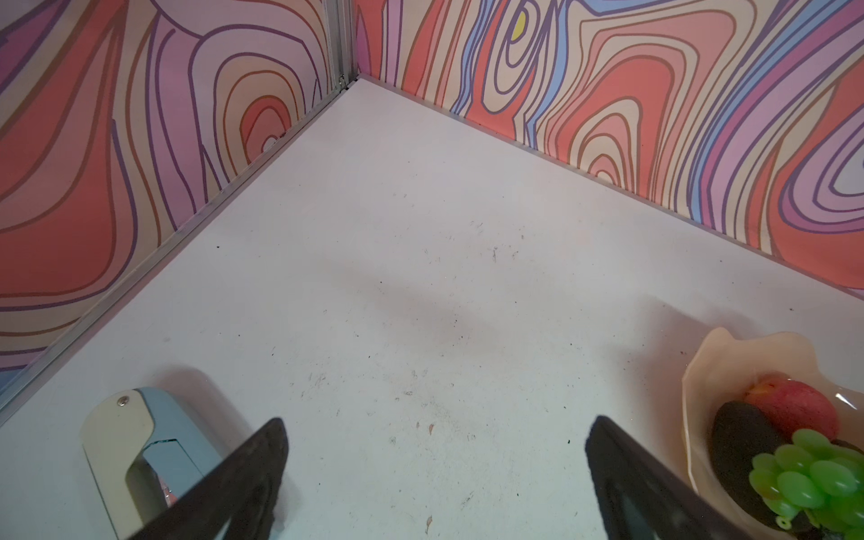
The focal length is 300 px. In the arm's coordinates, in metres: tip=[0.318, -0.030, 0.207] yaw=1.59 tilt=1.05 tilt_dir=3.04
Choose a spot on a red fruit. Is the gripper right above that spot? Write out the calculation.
Red fruit: at (787, 400)
Where the gripper would land: (386, 462)
Offset right in the image: about 0.359 m
Offset up in the image: about 0.040 m
Image right, in the arm's axes = (cos(yaw), sin(yaw)) = (cos(1.59), sin(1.59)) = (-0.019, 1.000)
Image up, in the arm's axes = (-sin(yaw), cos(yaw)) = (-1.000, -0.019)
Move = offset right * image right + offset up * image up = 0.359 * (-0.019, 1.000) + 0.040 * (-1.000, -0.019) = (-0.047, 0.358) m
Target = tip + move = (0.318, -0.030) + (-0.047, 0.358) = (0.271, 0.328) m
Length of the move = sqrt((-0.047)^2 + 0.358^2) = 0.361 m
Lined up (within 0.02 m)? 0.361 >= 0.02, so no
